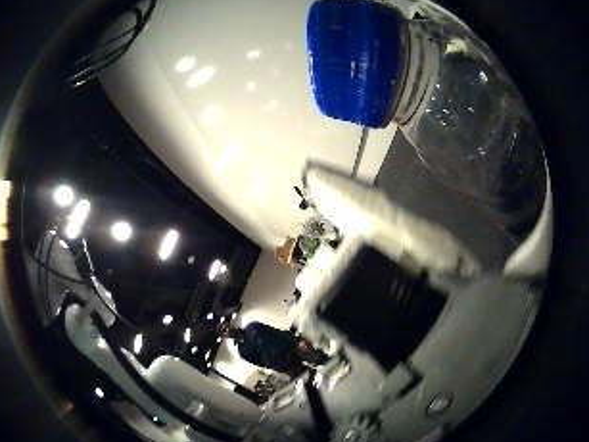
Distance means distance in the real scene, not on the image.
Q: What's the spatial distance between the spot at pixel 261,143 and the spot at pixel 267,277?
A: 6.253 meters
Q: Where along the depth axis is the spot at pixel 263,108, counting from the camera?
A: 0.730 meters
Q: Tell me the distance between the spot at pixel 363,147 and the spot at pixel 263,108.
A: 0.615 meters
Q: How far is the spot at pixel 267,223 from where the picture was taken?
A: 2.804 meters
Q: Checking: how far is the spot at pixel 171,235 from my camera right now?
A: 2.437 meters
Q: Estimate how far from the lens the spot at pixel 363,147 is.
A: 0.747 meters
